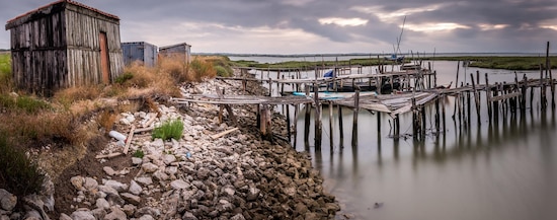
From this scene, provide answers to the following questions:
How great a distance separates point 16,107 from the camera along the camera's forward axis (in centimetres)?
1011

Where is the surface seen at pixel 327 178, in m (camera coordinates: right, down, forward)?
(1.60, 2.24, 13.30)

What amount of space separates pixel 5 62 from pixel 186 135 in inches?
545

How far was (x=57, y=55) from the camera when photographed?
1496 centimetres

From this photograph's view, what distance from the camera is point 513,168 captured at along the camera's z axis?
15017 mm

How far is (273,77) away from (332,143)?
39099 millimetres

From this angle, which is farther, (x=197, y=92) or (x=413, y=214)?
(x=197, y=92)

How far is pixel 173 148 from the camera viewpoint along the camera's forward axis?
35.5 ft

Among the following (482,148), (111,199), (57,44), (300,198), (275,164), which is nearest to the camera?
(111,199)

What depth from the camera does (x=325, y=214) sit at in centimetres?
972

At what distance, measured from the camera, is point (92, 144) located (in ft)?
31.2

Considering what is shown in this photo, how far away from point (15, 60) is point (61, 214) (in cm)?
1209

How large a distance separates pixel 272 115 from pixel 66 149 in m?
15.8

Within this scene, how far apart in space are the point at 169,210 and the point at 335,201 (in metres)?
4.76

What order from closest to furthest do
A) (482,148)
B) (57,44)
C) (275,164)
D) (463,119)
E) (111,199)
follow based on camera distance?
(111,199), (275,164), (57,44), (482,148), (463,119)

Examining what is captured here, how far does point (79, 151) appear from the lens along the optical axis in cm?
874

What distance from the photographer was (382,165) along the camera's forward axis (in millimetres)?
15201

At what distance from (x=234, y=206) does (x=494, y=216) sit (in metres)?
6.88

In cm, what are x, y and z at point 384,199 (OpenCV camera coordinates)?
(306, 257, 1177)

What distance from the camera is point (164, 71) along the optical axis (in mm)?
21414

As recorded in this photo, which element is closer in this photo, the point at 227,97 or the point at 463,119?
the point at 227,97

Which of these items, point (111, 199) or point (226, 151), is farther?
point (226, 151)

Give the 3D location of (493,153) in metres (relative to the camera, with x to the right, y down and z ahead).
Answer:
(9.11, 1.84, 17.12)
